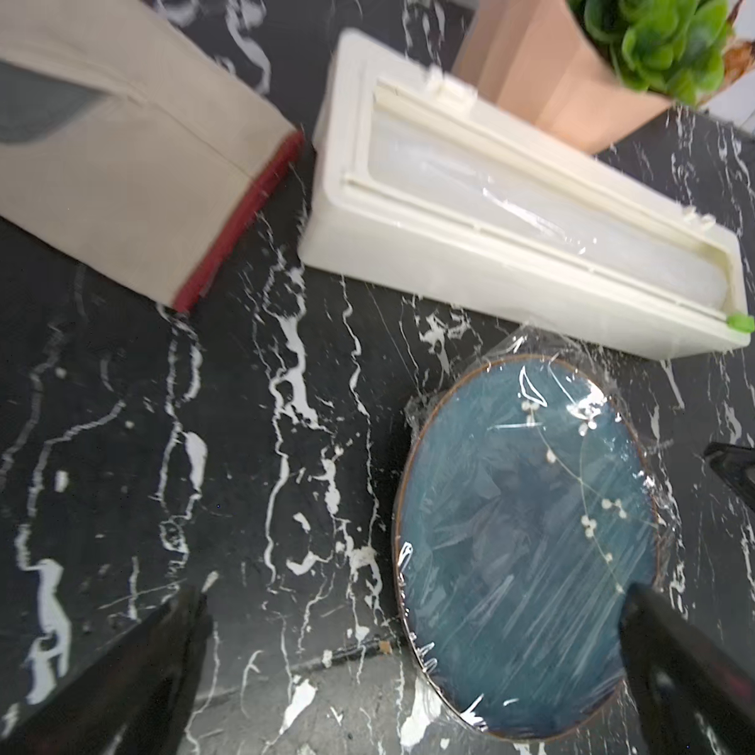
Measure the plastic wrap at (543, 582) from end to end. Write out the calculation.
Physical size: about 20.8 cm
Endpoints: (452, 387), (600, 705)
Apparent size = sqrt((600 - 452)^2 + (705 - 387)^2) = 351 px
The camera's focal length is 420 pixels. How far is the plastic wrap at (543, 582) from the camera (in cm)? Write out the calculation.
Distance from the camera = focal length * physical size / apparent size = 420 * 20.8 / 351 = 24.9 cm
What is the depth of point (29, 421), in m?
0.186
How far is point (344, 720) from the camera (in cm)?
22.3
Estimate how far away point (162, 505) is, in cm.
20.3
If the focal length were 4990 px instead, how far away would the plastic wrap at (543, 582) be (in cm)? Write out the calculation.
Distance from the camera = focal length * physical size / apparent size = 4990 * 20.8 / 351 = 295.7 cm
